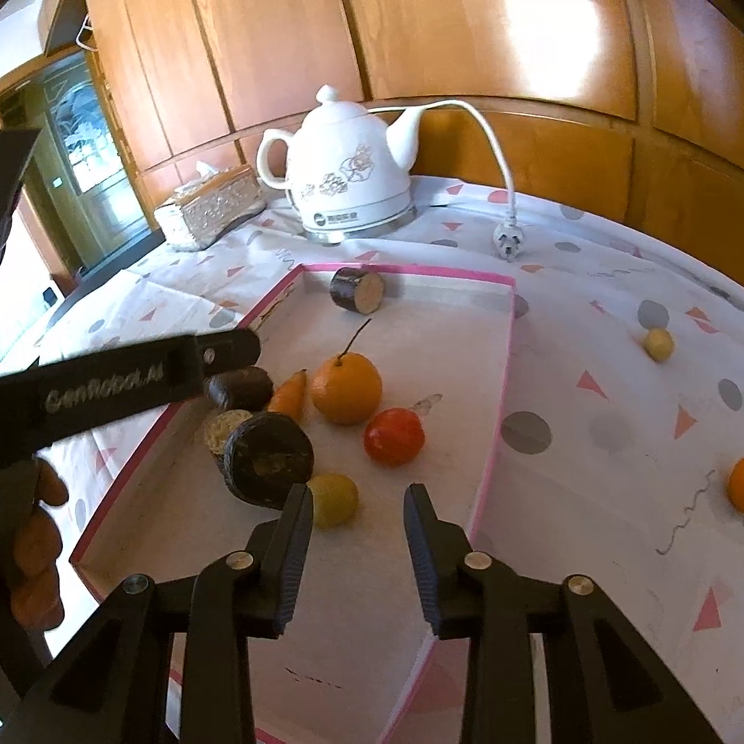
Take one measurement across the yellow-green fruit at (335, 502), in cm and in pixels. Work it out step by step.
True size ≈ 2.6 cm
Endpoints: (330, 472), (340, 526)
Apparent size = √((340 - 330)² + (526 - 472)²) = 55 px
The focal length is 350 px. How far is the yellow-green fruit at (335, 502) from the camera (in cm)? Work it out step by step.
Distance = focal length · true size / apparent size = 350 · 2.6 / 55 = 16.5 cm
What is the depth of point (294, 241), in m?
0.42
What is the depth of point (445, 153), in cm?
39.2
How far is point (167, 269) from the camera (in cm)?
48.4
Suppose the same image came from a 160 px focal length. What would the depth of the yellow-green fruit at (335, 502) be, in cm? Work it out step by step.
Distance = focal length · true size / apparent size = 160 · 2.6 / 55 = 7.6 cm
